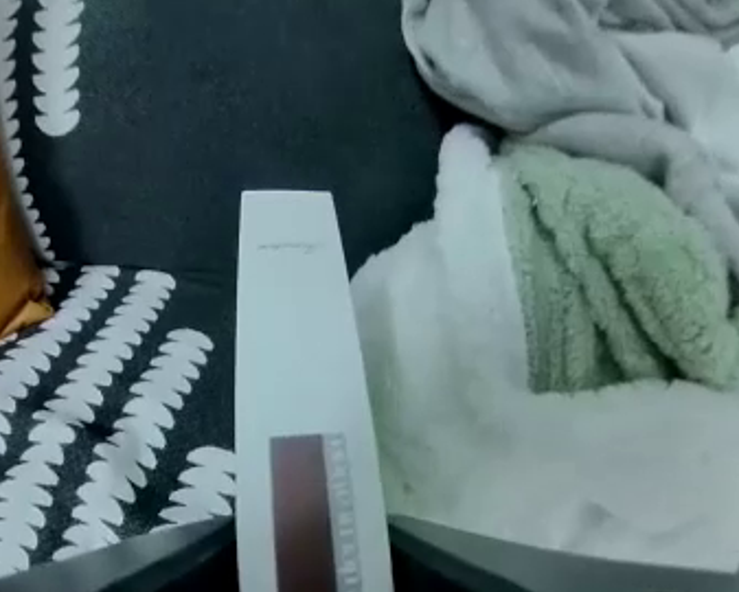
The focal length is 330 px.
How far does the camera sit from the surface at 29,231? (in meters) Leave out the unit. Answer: 0.230
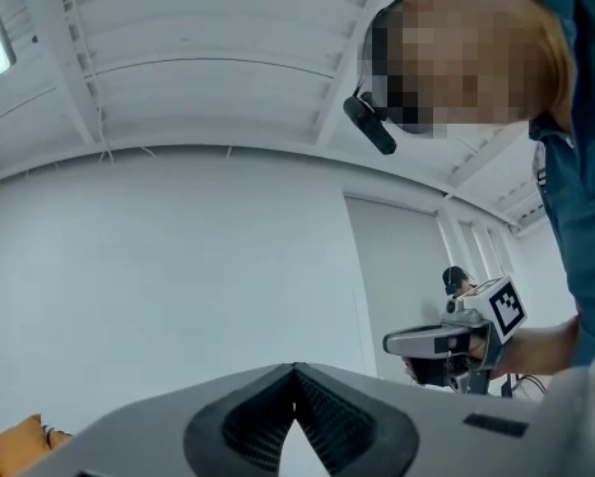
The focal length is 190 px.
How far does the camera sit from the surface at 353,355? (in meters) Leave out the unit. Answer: 0.987
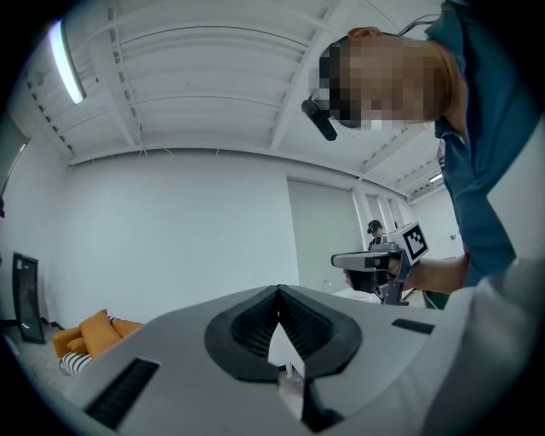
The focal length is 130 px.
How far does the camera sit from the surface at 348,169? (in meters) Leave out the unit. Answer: 1.950
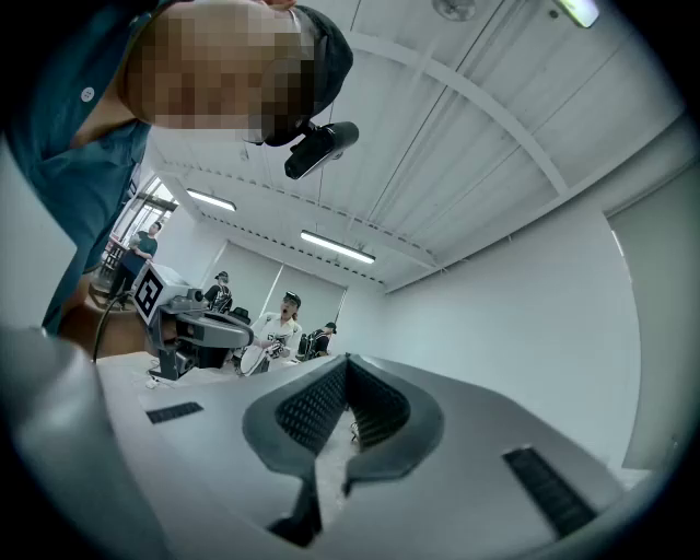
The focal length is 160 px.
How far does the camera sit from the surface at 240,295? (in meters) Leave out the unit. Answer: 3.322
